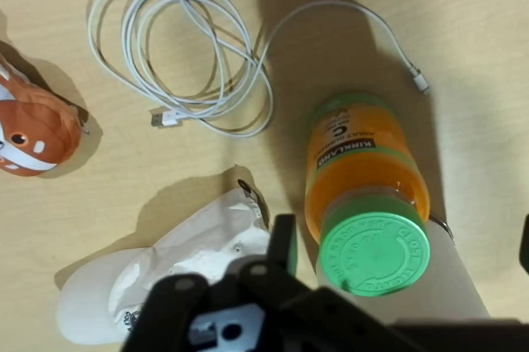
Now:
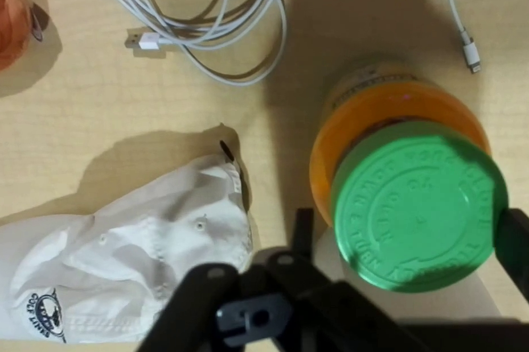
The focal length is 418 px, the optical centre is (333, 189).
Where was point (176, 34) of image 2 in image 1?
[188, 108]
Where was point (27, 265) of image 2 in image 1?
[116, 292]
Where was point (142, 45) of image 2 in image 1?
[164, 123]
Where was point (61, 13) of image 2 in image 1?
[97, 108]
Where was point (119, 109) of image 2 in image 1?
[155, 168]
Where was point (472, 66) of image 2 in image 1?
[423, 91]
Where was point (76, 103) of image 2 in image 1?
[121, 169]
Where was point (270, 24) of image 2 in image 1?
[259, 89]
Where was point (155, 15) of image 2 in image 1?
[167, 96]
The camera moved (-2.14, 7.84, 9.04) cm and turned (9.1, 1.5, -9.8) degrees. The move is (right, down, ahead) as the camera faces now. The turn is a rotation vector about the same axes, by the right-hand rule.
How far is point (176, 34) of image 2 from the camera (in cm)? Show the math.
Same point in image 1: (188, 108)
Lens distortion: small
With the camera's turn undone = (188, 108) rotated by (-9.1, -1.5, 9.8) degrees = (189, 151)
Parallax in y = 151 - 34 = 117 px
Pixels from centre = 151 - 189 = -38 px
Depth = (focal length * move down - pixels from centre * move ahead) / parallax = (418 * 7.84 - (-38) * 9.04) / 117 = (3277.12 - (-343.52)) / 117 = 3620.64 / 117 = 30.9 cm
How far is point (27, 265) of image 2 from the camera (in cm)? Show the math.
Same point in image 1: (116, 292)
Lens distortion: small
With the camera's turn undone = (116, 292) rotated by (-9.1, -1.5, 9.8) degrees = (70, 325)
Parallax in y = 325 - 265 = 60 px
Pixels from centre = 325 - 189 = 136 px
Depth = (focal length * move down - pixels from centre * move ahead) / parallax = (418 * 7.84 - 136 * 9.04) / 60 = (3277.12 - 1229.44) / 60 = 2047.68 / 60 = 34.1 cm
